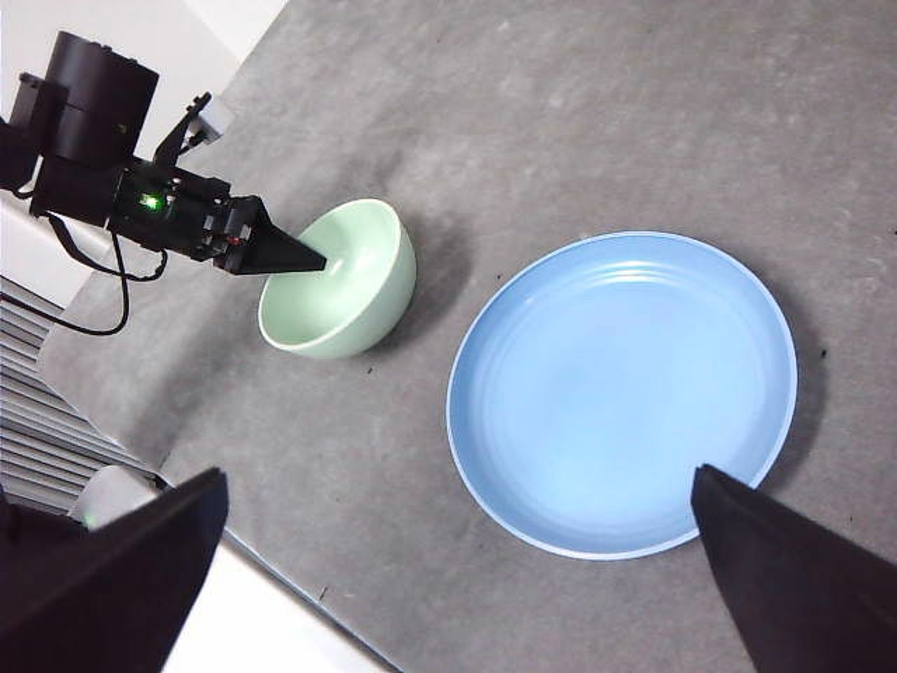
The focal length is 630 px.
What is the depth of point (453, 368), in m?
0.408
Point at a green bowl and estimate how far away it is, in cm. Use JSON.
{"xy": [344, 281], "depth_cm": 52.5}
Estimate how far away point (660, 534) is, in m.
0.313
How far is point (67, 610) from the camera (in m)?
0.080
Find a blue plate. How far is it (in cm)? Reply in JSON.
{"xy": [624, 394], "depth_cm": 37.0}
